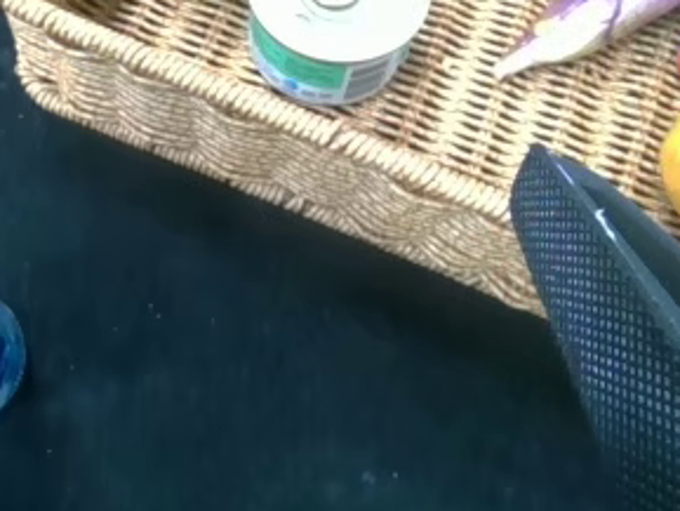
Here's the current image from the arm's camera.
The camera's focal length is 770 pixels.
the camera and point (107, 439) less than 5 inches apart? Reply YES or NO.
NO
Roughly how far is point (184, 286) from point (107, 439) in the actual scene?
2.4 inches
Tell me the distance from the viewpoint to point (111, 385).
10.3 inches
